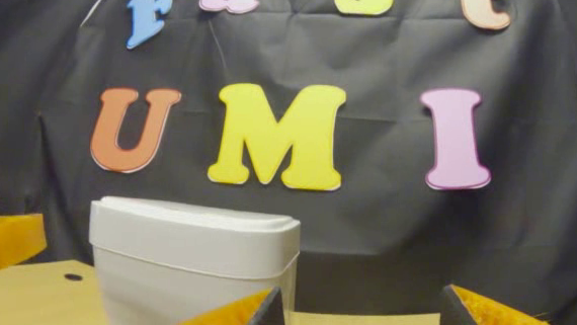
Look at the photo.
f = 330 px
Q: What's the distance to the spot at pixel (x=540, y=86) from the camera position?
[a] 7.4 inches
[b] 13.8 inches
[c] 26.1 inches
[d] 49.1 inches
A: c
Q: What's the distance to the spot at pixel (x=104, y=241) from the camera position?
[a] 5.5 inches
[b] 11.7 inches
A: b
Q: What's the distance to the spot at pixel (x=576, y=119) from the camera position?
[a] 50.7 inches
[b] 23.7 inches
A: b
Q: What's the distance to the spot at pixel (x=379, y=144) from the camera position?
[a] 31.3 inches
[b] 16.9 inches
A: a
